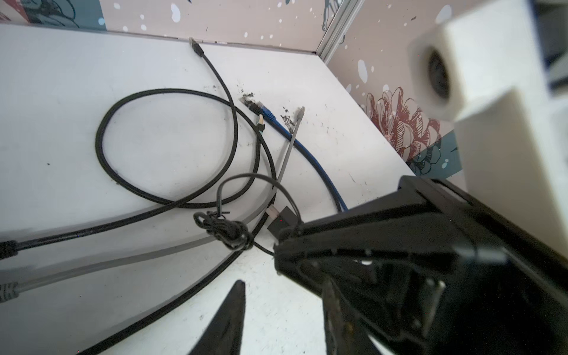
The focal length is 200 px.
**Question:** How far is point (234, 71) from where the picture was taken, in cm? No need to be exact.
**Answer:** 41 centimetres

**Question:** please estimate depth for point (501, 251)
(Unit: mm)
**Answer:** 69 millimetres

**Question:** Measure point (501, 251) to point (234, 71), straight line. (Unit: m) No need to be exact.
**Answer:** 0.44 metres

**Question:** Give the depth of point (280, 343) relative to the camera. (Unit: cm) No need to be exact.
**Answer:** 20 centimetres

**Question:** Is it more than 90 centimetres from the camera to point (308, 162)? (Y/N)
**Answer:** N

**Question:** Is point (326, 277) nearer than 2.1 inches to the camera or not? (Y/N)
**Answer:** N

